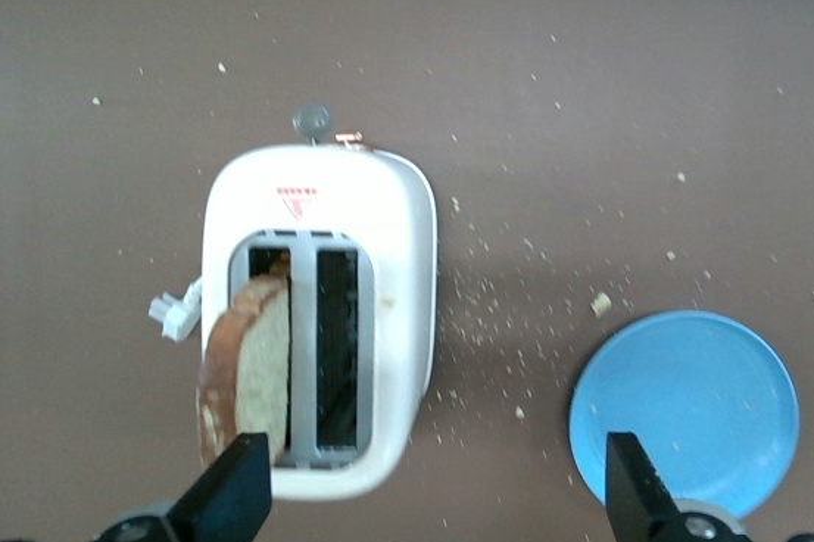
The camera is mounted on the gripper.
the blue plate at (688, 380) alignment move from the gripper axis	right: 19.8 cm, down: 10.2 cm
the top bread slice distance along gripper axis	11.8 cm
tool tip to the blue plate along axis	33.2 cm
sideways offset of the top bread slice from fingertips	left: 10.6 cm
